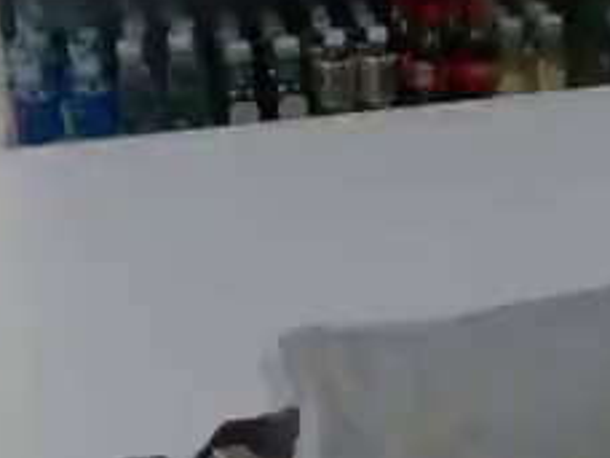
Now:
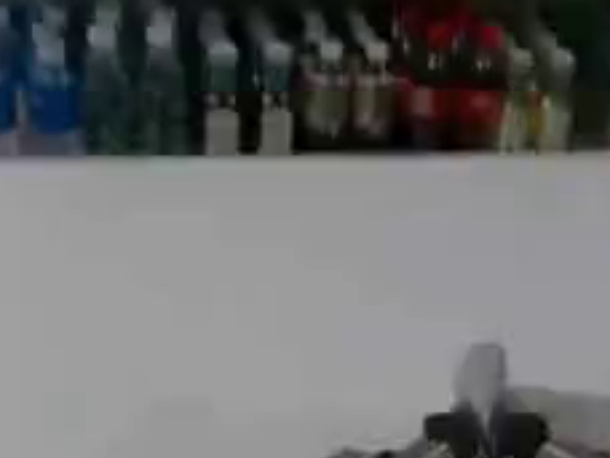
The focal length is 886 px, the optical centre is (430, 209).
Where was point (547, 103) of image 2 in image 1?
[541, 63]
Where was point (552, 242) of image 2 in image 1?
[463, 166]
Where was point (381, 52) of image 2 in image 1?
[381, 34]
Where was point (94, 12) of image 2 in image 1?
[122, 27]
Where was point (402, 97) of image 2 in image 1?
[405, 73]
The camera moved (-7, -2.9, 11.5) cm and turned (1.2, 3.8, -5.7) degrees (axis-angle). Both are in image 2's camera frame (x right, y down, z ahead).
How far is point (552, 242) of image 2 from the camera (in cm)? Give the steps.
Match in image 1: (463, 166)
Lens distortion: small
Without the rotation = (463, 166) rotated by (-1.2, -3.8, 5.7) degrees = (407, 185)
Disparity in x = 407 - 552 = -145 px
Pixels from centre = 407 - 430 = -23 px
Depth = (focal length * move right - pixels from centre * move ahead) / disparity = (886 * (-7) - (-23) * 11.5) / (-145) = (-6202 - (-264.5)) / (-145) = -5937.5 / (-145) = 40.9 cm
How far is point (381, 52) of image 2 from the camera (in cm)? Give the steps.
Match in image 1: (381, 34)
Lens distortion: small
Without the rotation = (381, 34) rotated by (-1.2, -3.8, 5.7) degrees = (339, 45)
Disparity in x = 339 - 381 = -42 px
Pixels from centre = 339 - 430 = -91 px
Depth = (focal length * move right - pixels from centre * move ahead) / disparity = (886 * (-7) - (-91) * 11.5) / (-42) = (-6202 - (-1046.5)) / (-42) = -5155.5 / (-42) = 122.8 cm
